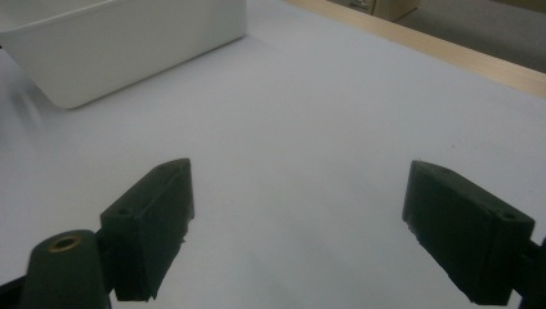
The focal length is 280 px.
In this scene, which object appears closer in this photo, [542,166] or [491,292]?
[491,292]

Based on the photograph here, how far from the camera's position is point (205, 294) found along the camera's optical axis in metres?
0.182

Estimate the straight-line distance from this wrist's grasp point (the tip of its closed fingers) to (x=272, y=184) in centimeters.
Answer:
12.6

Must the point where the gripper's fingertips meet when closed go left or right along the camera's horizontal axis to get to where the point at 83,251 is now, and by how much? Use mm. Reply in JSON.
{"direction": "left", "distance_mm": 49}

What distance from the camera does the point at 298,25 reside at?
427 mm

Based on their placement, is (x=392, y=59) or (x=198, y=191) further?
(x=392, y=59)

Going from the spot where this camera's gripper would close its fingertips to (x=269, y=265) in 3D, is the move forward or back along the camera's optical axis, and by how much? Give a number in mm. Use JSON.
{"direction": "forward", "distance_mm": 80}

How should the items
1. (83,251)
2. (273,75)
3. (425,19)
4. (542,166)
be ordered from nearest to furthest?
(83,251) < (542,166) < (273,75) < (425,19)

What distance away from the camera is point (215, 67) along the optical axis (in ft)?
1.173

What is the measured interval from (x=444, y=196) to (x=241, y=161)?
0.632 feet

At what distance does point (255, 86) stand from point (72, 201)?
0.695ft

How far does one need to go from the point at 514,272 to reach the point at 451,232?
0.015m

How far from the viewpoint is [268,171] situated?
0.245 metres

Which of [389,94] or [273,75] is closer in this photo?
[389,94]

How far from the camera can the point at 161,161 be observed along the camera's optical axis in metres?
0.258

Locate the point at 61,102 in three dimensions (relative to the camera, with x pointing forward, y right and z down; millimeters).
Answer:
(300, -228, -57)

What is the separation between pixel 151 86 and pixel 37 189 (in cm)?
15.8

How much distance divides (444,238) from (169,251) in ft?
0.253

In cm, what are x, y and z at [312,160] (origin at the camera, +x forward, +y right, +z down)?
(25.2, 3.6, 0.5)

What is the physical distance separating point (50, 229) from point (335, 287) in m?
0.218

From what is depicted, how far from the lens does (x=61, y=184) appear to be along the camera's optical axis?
0.245 metres

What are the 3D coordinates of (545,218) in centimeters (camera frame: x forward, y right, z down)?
(20.4, 20.0, 4.7)

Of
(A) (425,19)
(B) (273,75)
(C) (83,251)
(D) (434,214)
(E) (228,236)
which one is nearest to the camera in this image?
(C) (83,251)

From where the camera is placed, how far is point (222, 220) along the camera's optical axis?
0.710 ft

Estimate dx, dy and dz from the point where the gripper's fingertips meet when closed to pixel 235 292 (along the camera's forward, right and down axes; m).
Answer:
(0.070, -0.033, 0.084)

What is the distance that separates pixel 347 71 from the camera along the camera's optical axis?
342 millimetres

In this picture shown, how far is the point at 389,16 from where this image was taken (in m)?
1.823
